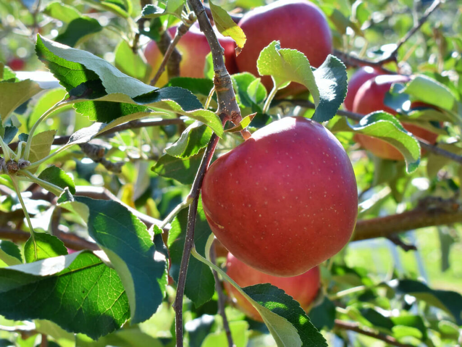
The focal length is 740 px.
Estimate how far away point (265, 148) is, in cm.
37.2
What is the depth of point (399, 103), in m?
0.545
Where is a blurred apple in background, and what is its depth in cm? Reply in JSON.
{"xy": [191, 53], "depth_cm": 58.1}
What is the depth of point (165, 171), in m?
0.466
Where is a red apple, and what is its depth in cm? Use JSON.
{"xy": [282, 197], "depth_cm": 36.7}
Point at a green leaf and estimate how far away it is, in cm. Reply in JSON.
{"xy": [154, 102], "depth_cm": 34.3}
